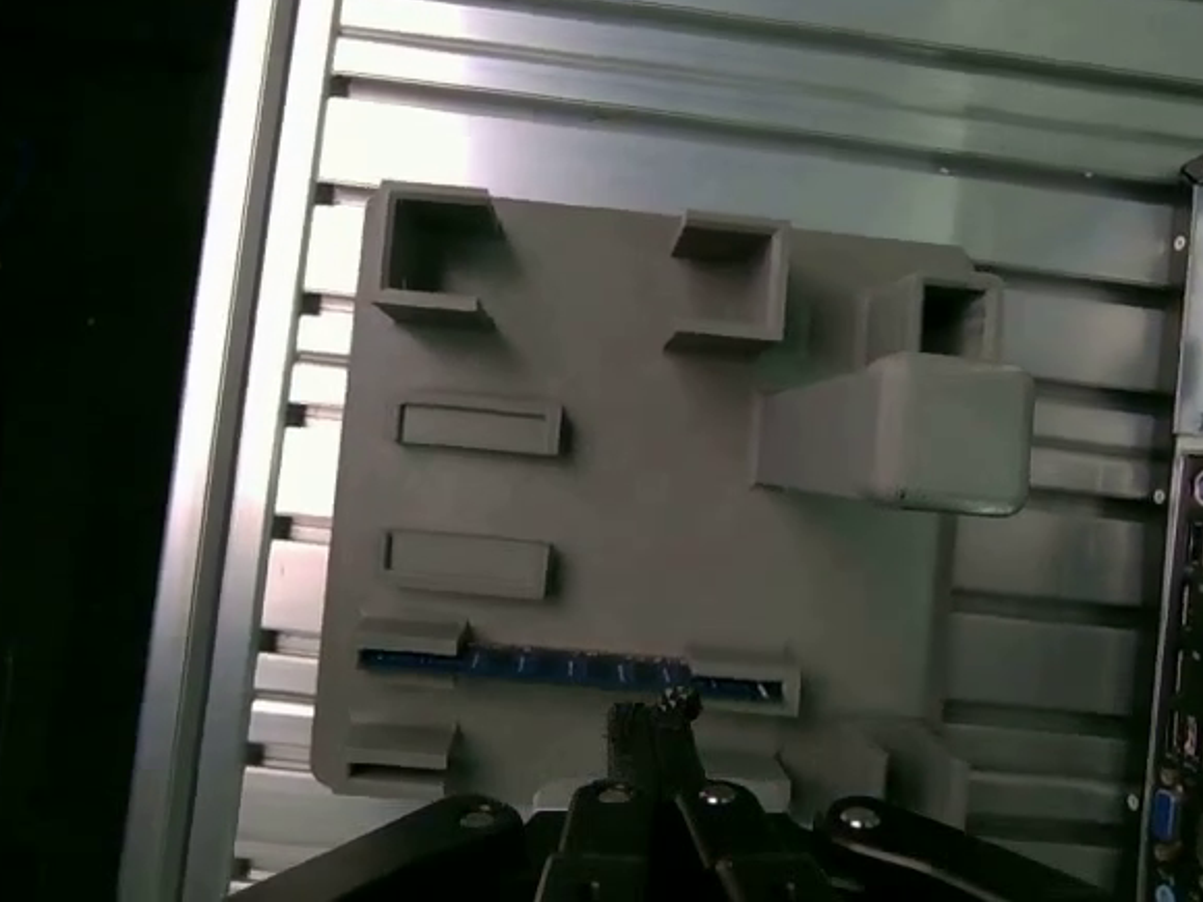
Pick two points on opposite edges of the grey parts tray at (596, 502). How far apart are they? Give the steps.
Real size ~ 21.1 cm
Edge pixels: (339, 484), (939, 545)
Size in the image = sqrt((939 - 339)**2 + (545 - 484)**2) = 603 px
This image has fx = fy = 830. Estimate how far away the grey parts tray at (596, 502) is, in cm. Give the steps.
Depth = focal length * real size / size in the image = 830 * 21.1 / 603 = 29.0 cm
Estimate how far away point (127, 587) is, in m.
1.045
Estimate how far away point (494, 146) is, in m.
0.294
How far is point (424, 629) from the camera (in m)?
0.270
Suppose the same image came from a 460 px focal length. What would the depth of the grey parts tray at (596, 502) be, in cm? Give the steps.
Depth = focal length * real size / size in the image = 460 * 21.1 / 603 = 16.1 cm
